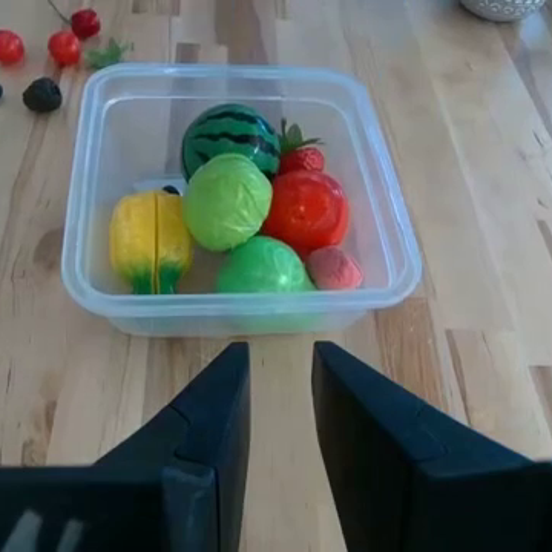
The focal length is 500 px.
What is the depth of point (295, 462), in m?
0.26
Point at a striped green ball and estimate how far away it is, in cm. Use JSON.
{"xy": [232, 141], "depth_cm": 29.4}
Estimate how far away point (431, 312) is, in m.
0.31
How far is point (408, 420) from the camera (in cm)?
7.0
